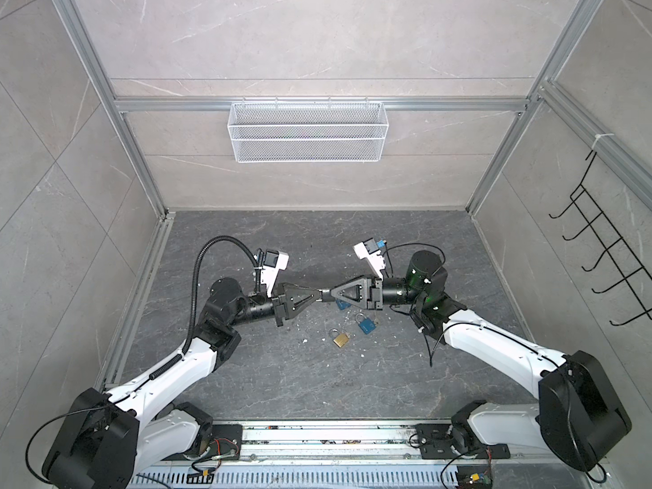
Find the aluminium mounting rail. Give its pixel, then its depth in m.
(268, 442), 0.764 m
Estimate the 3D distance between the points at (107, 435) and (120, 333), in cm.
64.7
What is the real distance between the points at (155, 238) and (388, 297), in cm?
91.3
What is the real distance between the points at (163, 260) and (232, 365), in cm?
44.2
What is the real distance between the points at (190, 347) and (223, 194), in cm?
75.0
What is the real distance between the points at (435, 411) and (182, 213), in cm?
103.0
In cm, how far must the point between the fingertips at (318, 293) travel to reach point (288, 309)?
7.5
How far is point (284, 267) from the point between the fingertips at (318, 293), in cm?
10.1
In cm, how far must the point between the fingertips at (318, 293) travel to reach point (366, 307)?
10.3
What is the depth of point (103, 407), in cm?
44.2
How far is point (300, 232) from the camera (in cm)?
116.9
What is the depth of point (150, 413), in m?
0.460
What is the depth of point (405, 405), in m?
0.806
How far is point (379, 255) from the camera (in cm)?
69.4
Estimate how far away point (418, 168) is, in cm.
113.2
